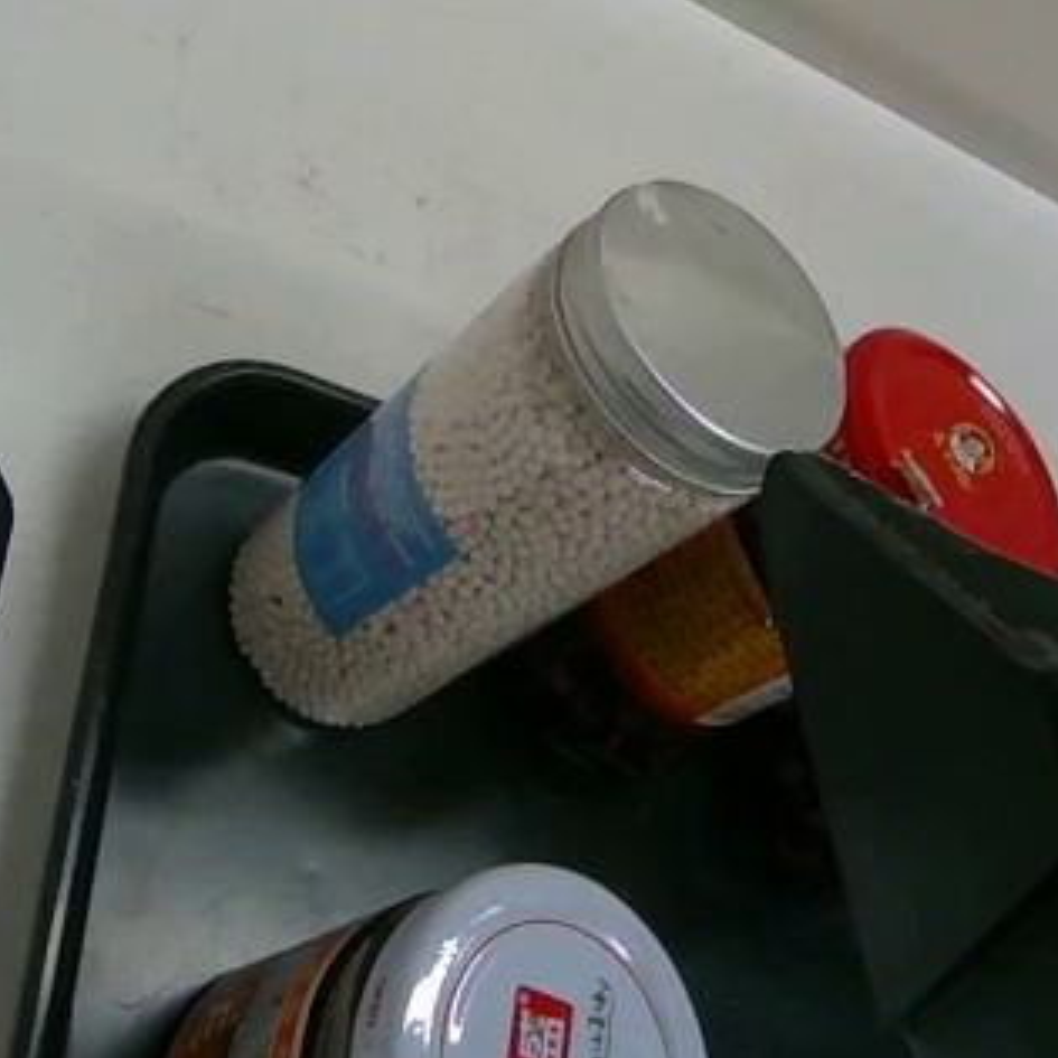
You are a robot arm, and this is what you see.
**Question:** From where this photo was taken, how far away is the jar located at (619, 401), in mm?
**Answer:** About 218 millimetres from the camera.

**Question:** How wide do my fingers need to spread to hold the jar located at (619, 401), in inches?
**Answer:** Approximately 2.2 inches.

